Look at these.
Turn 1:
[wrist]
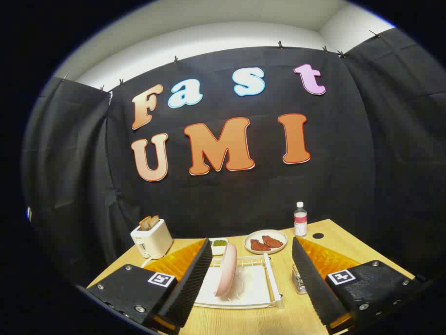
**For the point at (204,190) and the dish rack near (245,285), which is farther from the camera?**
point at (204,190)

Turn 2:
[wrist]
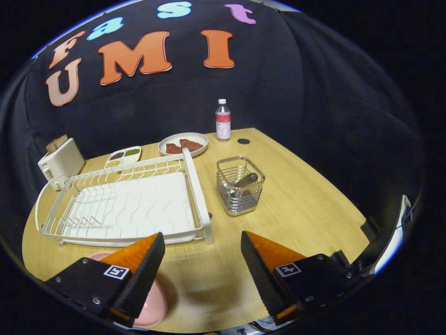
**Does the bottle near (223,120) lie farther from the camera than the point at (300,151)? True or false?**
false

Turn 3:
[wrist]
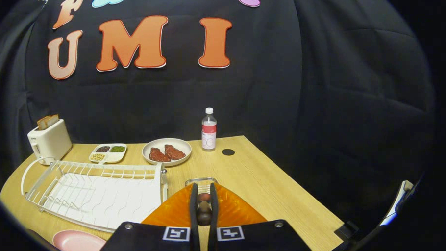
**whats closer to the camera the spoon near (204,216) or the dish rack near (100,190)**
spoon

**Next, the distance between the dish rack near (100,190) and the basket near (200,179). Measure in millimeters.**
305

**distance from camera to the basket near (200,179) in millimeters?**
447

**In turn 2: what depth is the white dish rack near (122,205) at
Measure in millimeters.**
307

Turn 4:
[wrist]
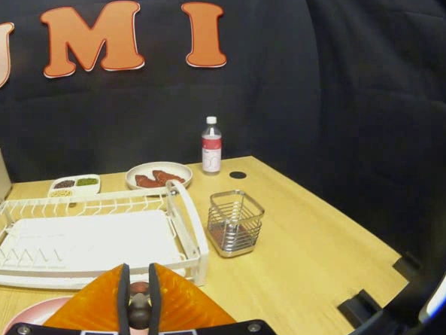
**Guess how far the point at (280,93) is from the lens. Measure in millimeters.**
931

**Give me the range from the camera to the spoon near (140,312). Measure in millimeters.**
89

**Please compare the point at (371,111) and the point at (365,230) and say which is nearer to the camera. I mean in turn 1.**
point at (371,111)

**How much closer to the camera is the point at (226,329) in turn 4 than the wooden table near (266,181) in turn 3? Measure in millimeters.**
380

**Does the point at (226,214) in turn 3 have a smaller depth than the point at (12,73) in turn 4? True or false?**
true

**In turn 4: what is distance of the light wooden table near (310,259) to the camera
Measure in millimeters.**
398

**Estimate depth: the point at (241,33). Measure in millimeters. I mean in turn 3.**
665

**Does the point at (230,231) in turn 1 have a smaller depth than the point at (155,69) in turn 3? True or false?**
false

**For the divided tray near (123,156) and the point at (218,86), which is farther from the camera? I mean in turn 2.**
point at (218,86)

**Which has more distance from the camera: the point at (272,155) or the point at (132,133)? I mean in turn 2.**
point at (132,133)

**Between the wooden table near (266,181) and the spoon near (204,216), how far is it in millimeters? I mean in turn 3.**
403

